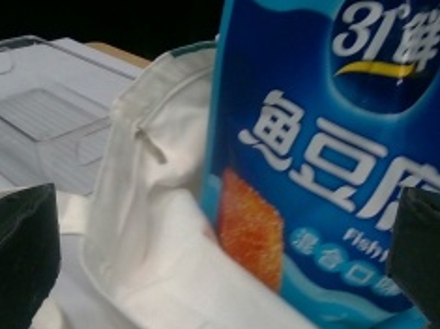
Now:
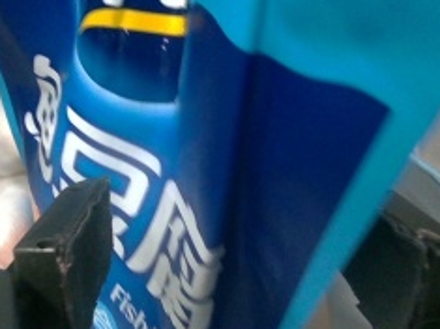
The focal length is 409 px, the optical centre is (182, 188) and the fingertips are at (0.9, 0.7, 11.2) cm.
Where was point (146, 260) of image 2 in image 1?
[376, 209]
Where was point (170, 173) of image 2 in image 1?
[401, 152]
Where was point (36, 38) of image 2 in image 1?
[273, 80]
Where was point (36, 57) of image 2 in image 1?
[272, 91]
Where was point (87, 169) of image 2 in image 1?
[330, 155]
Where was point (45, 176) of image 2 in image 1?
[277, 166]
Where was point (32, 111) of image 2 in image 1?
[249, 128]
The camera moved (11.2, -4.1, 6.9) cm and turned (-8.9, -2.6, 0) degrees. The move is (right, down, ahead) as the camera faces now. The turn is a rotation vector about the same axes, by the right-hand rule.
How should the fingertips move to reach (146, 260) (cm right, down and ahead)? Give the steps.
In image 1: (376, 209)
Lens distortion: small
Without the rotation = (376, 209) rotated by (8.9, 2.6, 0) degrees = (400, 145)
Shift in x = 400 - 146 = 254 px
Pixels from centre = 400 - 182 = 218 px
Depth = (focal length · move right - pixels from centre · move ahead) / shift = (409 · 11.2 - 218 · 6.9) / 254 = (4580.8 - 1504.2) / 254 = 3076.6 / 254 = 12.1 cm
Right of the camera = (x - centre x) · depth / focal length = (146 - 182) · 12.1 / 409 = -1.1 cm
Down from the camera = (y - centre y) · depth / focal length = (260 - 188) · 12.1 / 409 = 2.1 cm
Offset = (right, down, depth) - fingertips = (-1.1, 2.1, 12.1) - (0.9, 0.7, 11.2) = (-2.0, 1.4, 0.9) cm
Would closing now pinch that exact spot? maybe
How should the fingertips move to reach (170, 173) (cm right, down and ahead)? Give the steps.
In image 1: (401, 152)
Lens distortion: small
Without the rotation = (401, 152) rotated by (8.9, 2.6, 0) degrees = (432, 85)
Shift in x = 432 - 170 = 262 px
Pixels from centre = 432 - 182 = 250 px
Depth = (focal length · move right - pixels from centre · move ahead) / shift = (409 · 11.2 - 250 · 6.9) / 262 = (4580.8 - 1725) / 262 = 2855.8 / 262 = 10.9 cm
Right of the camera = (x - centre x) · depth / focal length = (170 - 182) · 10.9 / 409 = -0.3 cm
Down from the camera = (y - centre y) · depth / focal length = (173 - 188) · 10.9 / 409 = -0.4 cm
Offset = (right, down, depth) - fingertips = (-0.3, -0.4, 10.9) - (0.9, 0.7, 11.2) = (-1.2, -1.1, -0.3) cm
Would closing now pinch that exact spot? maybe
